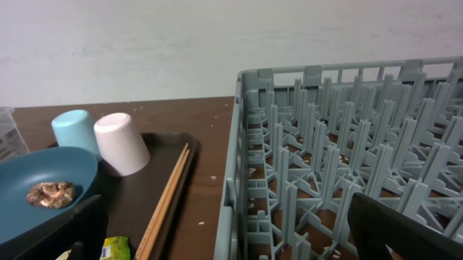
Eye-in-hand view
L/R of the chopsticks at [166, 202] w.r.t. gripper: Left
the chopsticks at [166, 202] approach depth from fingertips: 17 cm
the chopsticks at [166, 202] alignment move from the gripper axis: Left 8 cm, down 15 cm
